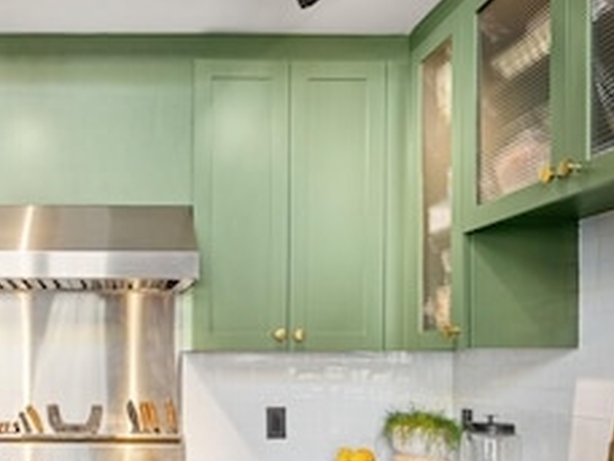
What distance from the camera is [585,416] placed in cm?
233

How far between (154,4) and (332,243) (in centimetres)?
102

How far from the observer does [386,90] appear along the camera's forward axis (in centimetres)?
294

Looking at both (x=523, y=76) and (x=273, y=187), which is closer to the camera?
(x=523, y=76)

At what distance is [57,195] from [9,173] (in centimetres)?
19

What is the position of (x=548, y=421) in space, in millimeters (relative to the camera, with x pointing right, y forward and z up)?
(709, 2483, -603)

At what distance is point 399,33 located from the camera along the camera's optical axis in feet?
9.70

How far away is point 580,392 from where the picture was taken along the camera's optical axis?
93.1 inches

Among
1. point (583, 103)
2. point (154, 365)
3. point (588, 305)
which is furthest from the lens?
point (154, 365)

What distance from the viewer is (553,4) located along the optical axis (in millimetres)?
2074

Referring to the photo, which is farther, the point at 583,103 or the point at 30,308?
the point at 30,308

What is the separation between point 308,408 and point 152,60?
143cm

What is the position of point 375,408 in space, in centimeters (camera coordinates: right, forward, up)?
(25, 300, -70)

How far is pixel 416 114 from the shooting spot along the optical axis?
2.89 metres

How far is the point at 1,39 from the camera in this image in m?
2.60

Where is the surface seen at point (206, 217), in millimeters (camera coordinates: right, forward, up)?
(-369, 2688, 46)

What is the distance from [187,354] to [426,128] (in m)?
1.16

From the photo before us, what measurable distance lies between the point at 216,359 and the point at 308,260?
0.52 meters

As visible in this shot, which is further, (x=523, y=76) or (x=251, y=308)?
(x=251, y=308)

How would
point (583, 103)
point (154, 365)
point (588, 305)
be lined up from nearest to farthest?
point (583, 103) → point (588, 305) → point (154, 365)

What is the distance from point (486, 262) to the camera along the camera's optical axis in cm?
241

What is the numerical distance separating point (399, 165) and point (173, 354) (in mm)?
1067

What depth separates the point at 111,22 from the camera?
103 inches
